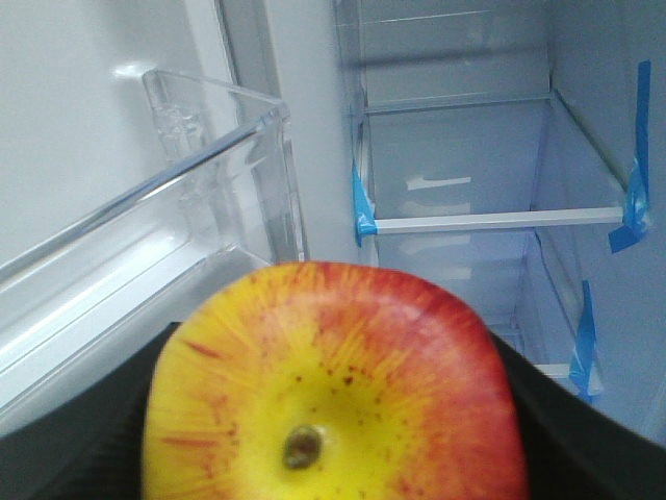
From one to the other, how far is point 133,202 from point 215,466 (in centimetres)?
12.3

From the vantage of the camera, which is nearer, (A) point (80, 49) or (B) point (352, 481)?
(B) point (352, 481)

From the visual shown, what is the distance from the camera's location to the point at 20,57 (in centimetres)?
19.3

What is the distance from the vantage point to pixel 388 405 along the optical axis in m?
0.083

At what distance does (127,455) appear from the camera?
0.069 metres

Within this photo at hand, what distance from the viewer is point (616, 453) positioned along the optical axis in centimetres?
7.0

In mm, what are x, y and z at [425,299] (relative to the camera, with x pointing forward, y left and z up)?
(91, -16, -12)

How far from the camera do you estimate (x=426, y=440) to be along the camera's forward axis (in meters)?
0.079

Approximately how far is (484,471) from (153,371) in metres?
0.055

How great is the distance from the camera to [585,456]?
0.227 ft

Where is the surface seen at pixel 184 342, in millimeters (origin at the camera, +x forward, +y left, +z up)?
(87, 25, -18)

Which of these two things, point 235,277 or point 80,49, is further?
point 235,277

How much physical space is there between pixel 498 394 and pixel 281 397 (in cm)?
3.5

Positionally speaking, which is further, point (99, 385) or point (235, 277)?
point (235, 277)

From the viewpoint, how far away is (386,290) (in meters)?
0.091

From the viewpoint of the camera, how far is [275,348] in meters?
0.084

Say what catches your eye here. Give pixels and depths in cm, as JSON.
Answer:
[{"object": "apple", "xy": [333, 395], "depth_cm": 8.2}]
